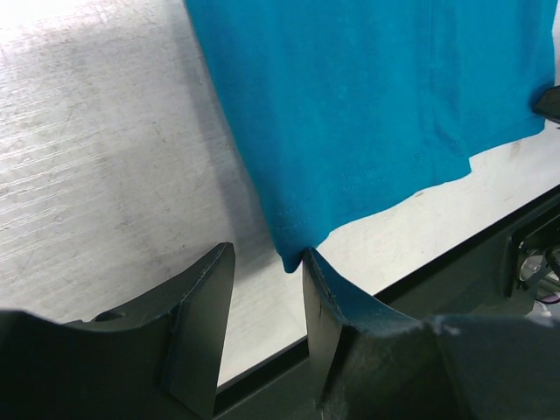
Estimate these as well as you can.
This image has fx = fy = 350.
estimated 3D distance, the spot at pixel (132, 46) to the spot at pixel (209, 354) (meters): 0.10
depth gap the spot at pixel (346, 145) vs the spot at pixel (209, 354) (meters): 0.05
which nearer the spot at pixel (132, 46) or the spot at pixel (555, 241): spot at pixel (132, 46)
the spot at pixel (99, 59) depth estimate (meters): 0.10
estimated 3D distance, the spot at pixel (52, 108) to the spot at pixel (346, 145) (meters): 0.11
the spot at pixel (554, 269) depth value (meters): 0.31
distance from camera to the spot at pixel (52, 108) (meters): 0.10
